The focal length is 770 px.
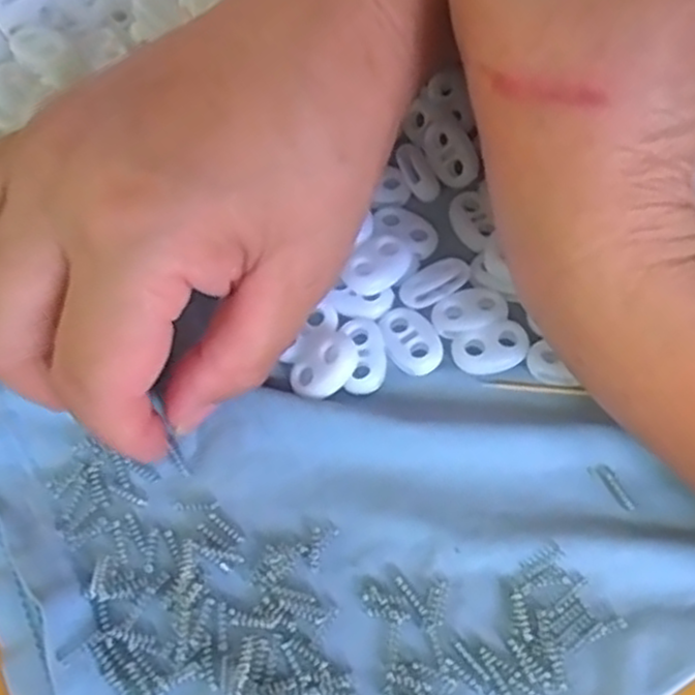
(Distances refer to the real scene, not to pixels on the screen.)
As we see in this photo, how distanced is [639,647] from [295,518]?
94 mm

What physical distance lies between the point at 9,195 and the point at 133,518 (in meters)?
0.088

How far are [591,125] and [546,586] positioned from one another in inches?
4.55

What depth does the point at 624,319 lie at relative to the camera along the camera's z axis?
15.3cm

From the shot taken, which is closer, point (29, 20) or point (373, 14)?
point (373, 14)

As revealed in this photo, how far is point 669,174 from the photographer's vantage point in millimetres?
151

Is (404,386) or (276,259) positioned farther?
(404,386)

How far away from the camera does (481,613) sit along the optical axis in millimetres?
195

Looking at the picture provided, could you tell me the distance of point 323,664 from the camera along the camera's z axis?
0.191 metres

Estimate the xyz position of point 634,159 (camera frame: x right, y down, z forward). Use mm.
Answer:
(59, -38, 151)

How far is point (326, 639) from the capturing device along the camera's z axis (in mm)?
194

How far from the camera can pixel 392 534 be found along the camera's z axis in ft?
0.668

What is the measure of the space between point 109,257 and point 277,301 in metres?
0.042

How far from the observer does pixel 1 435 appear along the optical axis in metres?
0.222

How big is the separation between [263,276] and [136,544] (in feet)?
0.265

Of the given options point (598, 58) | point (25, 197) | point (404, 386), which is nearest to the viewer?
point (598, 58)

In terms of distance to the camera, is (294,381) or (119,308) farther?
(294,381)

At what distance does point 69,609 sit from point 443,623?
0.094 metres

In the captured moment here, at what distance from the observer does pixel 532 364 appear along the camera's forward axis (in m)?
0.214

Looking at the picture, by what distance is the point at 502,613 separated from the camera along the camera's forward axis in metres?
0.194

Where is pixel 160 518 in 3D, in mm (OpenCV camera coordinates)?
(-49, 46, 210)

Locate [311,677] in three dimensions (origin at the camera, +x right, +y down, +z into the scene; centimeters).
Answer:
(-0.8, 8.1, 19.0)

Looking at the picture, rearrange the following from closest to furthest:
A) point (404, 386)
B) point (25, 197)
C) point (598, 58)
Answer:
point (598, 58), point (25, 197), point (404, 386)
